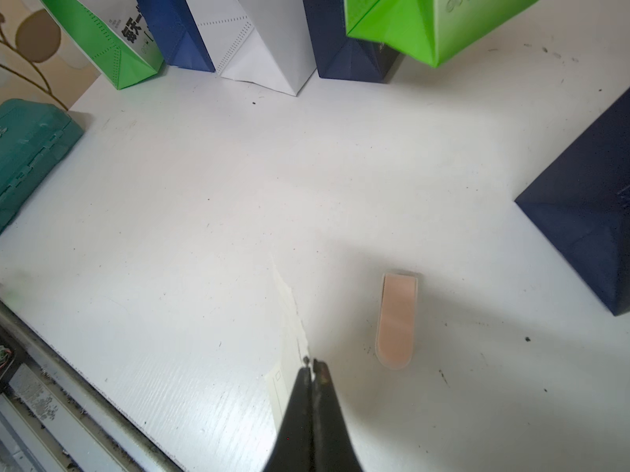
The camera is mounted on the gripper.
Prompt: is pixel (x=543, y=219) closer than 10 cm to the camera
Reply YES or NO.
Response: NO.

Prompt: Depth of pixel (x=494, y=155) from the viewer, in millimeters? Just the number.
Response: 262

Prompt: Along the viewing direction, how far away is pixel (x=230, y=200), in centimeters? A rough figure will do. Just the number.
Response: 32

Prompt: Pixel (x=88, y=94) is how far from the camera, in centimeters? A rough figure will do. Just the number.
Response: 54

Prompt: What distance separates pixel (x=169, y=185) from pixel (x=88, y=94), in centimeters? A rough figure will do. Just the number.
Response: 39

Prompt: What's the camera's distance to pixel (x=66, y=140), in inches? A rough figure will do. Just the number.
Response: 18

